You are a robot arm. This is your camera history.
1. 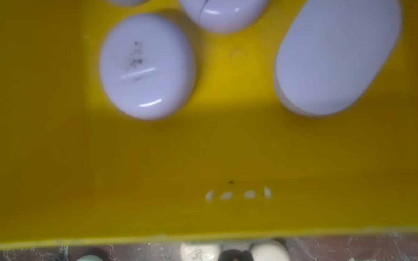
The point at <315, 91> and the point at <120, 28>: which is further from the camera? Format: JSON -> {"value": "point at <120, 28>"}
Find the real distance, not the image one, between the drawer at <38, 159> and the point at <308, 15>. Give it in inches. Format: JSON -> {"value_in": 5.2}
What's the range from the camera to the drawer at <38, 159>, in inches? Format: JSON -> {"value_in": 4.0}
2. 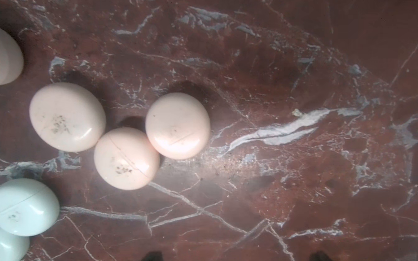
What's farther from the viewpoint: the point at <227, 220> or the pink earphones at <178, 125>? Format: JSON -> {"value": "point at <227, 220>"}
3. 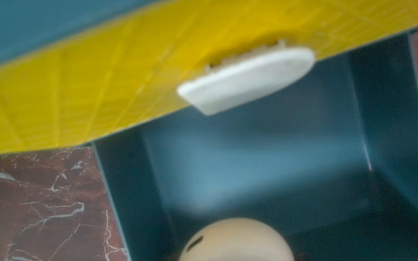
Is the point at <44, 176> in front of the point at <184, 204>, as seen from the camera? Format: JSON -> {"value": false}
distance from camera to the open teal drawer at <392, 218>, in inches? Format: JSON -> {"value_in": 5.5}
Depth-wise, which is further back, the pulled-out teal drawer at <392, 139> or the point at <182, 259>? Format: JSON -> {"value": "pulled-out teal drawer at <392, 139>"}
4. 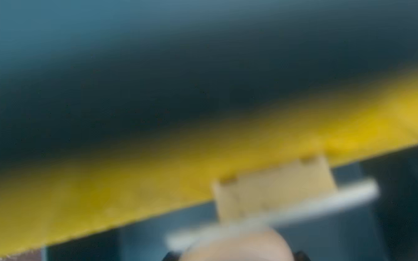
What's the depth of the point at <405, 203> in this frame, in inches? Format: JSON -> {"value_in": 4.1}
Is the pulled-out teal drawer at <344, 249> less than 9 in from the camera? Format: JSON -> {"value": true}
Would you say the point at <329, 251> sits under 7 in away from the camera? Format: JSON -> {"value": true}
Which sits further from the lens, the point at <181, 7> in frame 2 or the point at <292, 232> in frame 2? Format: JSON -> {"value": "point at <292, 232> in frame 2"}
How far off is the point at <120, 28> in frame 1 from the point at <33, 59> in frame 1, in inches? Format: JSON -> {"value_in": 1.5}
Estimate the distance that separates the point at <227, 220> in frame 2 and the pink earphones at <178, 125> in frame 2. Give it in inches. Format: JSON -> {"value_in": 4.2}
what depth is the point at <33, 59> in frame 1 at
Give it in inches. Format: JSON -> {"value_in": 4.1}
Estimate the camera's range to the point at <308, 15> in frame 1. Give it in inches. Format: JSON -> {"value_in": 3.5}
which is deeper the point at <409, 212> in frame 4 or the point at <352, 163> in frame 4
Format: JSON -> {"value": "point at <352, 163> in frame 4"}
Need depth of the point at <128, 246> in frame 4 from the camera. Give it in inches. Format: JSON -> {"value_in": 5.8}
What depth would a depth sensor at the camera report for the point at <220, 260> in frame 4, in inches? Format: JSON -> {"value_in": 2.8}
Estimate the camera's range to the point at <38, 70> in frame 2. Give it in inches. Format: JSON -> {"value_in": 7.1}
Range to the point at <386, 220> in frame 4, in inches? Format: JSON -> {"value_in": 4.8}
